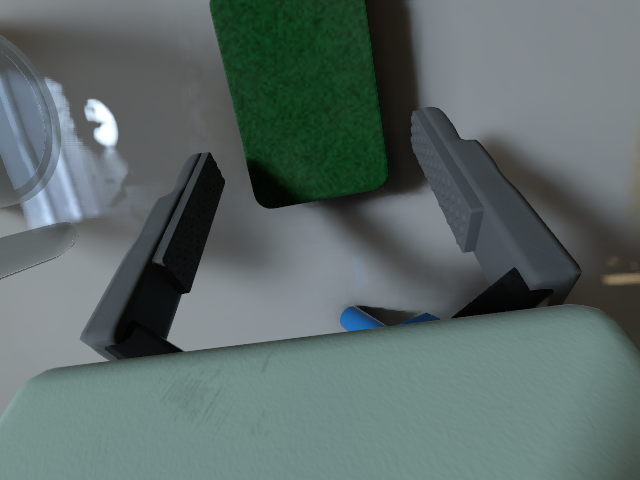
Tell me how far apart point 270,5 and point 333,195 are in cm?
8.2

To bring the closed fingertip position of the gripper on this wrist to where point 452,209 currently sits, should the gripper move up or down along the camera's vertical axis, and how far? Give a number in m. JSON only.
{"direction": "down", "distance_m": 0.029}

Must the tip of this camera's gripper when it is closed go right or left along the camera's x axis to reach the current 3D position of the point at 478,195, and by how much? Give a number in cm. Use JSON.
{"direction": "right", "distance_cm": 4.3}

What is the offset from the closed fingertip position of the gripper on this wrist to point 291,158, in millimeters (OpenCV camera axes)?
(-10, 0, 14)

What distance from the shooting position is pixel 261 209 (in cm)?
18.4

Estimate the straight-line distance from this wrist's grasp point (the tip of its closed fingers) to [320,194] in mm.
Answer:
24

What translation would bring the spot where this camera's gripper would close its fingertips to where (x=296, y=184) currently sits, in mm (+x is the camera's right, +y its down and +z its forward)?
(-8, 12, 17)

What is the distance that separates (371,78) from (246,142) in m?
0.06

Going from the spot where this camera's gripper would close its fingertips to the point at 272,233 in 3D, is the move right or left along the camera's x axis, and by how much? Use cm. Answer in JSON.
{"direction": "left", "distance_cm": 2.5}

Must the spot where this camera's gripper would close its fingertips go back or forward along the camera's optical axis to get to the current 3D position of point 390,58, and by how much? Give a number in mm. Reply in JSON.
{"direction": "forward", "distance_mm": 30}

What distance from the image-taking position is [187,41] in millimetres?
164

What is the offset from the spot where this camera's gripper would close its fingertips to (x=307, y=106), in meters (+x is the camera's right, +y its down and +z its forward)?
(-0.002, -0.021, 0.008)

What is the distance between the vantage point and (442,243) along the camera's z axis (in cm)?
18.1

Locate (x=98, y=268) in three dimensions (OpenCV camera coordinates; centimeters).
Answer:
(-14.2, 1.8, 20.1)

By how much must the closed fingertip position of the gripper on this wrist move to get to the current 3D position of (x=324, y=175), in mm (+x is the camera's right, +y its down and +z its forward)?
(6, 8, 15)

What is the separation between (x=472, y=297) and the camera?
188 mm

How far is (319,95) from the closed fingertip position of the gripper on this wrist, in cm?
2.6

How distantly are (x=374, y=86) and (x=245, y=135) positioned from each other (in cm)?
6.1

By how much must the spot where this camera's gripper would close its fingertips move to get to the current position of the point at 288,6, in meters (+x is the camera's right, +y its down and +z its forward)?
(-0.009, -0.058, -0.001)

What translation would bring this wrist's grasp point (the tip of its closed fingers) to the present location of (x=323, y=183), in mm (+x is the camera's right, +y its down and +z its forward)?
(5, 11, 16)
